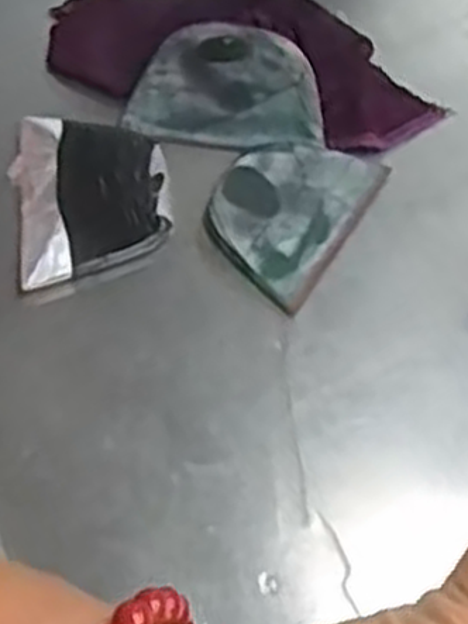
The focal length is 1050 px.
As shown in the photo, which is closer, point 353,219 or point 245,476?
point 245,476

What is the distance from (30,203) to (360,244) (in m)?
0.14

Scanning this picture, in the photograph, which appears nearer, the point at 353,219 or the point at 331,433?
the point at 331,433

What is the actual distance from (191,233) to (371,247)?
7.6cm

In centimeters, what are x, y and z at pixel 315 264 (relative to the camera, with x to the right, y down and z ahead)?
(3.3, -2.0, 42.8)

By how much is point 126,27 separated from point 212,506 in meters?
0.23

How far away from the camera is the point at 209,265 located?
43.3 centimetres

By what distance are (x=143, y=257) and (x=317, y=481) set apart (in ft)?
0.39

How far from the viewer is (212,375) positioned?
15.99 inches

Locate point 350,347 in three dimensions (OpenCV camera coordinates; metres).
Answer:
(0.046, 0.014, 0.414)

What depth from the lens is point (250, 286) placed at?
1.404 ft

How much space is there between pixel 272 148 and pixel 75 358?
0.412ft

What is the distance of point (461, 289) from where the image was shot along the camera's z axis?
0.43 meters

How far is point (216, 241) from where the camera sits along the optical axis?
0.43 metres

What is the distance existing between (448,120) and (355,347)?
5.19 inches

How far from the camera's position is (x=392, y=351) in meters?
0.41

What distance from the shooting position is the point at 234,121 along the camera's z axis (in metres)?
0.46

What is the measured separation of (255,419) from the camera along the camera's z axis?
39.7 cm

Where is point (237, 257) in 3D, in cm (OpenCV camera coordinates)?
(0.2, -2.3, 42.9)

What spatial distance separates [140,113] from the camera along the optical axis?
0.47 m
